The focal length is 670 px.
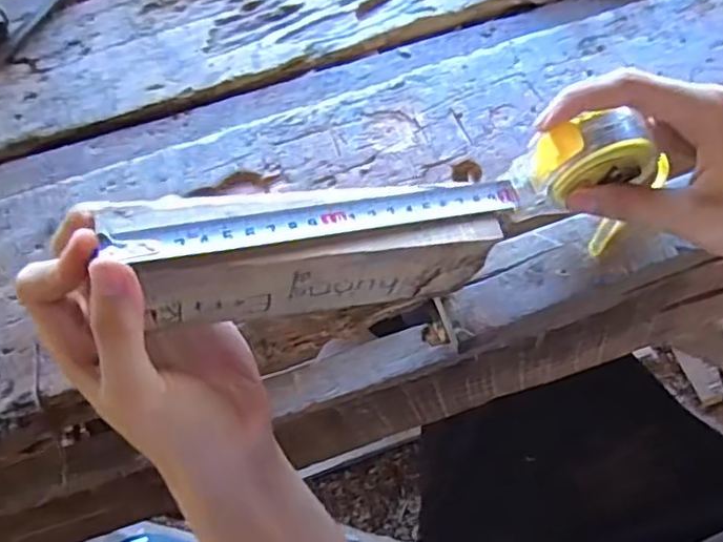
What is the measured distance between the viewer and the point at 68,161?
1.596ft

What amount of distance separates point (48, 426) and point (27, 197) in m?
0.162

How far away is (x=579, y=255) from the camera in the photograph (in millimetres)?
384

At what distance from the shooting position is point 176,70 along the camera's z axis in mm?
503

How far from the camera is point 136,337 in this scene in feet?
0.915

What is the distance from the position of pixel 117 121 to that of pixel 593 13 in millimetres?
351

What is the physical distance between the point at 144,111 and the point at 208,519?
0.298 meters

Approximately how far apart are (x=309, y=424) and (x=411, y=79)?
9.65 inches

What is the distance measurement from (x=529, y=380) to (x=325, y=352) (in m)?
0.160

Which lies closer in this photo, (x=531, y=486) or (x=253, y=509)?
(x=253, y=509)

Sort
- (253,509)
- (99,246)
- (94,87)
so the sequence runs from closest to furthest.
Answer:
(99,246), (253,509), (94,87)

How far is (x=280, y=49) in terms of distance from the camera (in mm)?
504

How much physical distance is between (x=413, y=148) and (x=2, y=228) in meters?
0.274

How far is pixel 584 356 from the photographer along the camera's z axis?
470 mm

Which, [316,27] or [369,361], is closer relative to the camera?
[369,361]

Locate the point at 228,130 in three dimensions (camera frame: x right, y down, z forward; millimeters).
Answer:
(-90, -96, 476)

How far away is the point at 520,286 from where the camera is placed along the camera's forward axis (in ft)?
1.251

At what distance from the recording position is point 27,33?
53.7 centimetres

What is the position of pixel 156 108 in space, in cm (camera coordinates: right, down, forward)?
(-14.3, -11.4, 49.2)

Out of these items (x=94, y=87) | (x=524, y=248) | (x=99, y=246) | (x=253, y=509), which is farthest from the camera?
(x=94, y=87)

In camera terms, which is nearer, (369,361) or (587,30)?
(369,361)

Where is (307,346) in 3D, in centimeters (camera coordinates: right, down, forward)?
(-3.1, 4.6, 40.8)

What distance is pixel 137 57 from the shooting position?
1.688 ft
